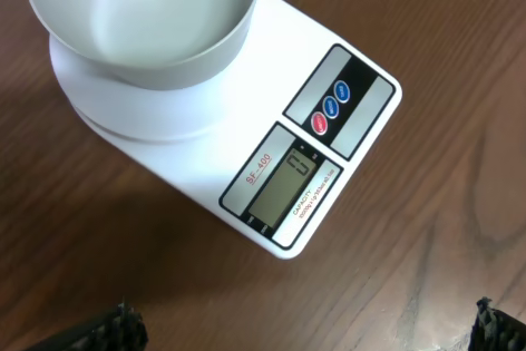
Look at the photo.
Q: Move the jaws to point at the white scale at <256, 138>: how far each way? (in mm) A rough figure will do. Don't use digits.
A: left: thirty-five millimetres, up: four millimetres
Q: side-to-side offset of the display at <293, 172> from fingertips
(in mm) A rough figure will do. Don't use digits.
A: left: eleven millimetres
Q: Depth estimate for the white scale at <256, 138>, please. (in mm) A rough figure will do. Don't use digits.
A: two hundred thirty-eight millimetres
Q: How far ahead of the fingertips, in the direction they point, is the display at <293, 172>? (in mm) A rough figure will do. Don't use digits.
A: one hundred fifty-three millimetres
